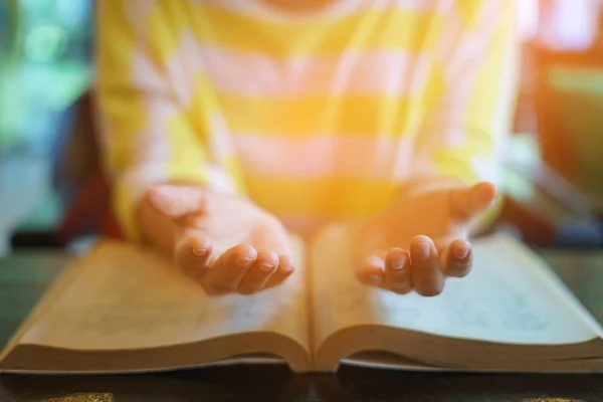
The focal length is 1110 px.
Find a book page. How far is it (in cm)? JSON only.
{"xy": [159, 306], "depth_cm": 64.6}
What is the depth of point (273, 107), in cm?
81.2
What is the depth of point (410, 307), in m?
0.62
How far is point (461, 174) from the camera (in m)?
0.74
